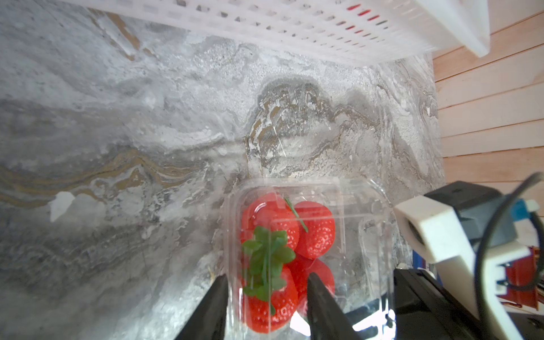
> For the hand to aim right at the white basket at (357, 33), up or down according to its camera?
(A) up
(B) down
(A)
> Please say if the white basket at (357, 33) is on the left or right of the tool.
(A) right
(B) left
(A)
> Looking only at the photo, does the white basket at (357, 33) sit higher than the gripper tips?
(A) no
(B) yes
(B)
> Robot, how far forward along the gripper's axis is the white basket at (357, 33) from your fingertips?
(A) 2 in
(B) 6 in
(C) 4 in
(C)
